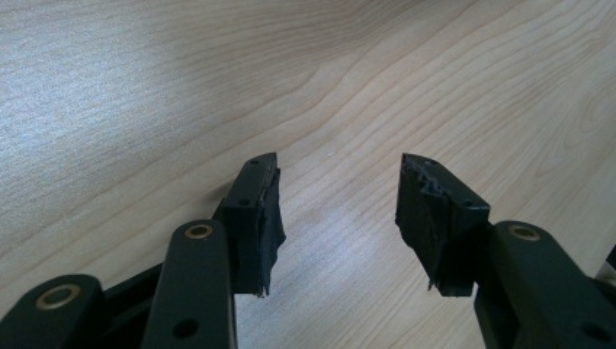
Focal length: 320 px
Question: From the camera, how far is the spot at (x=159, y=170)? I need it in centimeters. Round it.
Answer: 11 centimeters

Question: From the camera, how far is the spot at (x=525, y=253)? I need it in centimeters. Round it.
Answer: 6 centimeters

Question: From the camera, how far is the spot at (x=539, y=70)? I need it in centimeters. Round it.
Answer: 22 centimeters

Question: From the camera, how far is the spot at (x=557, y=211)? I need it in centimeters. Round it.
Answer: 24 centimeters

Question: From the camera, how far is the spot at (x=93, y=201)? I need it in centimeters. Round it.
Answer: 10 centimeters

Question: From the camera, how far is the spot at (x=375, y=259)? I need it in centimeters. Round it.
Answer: 15 centimeters

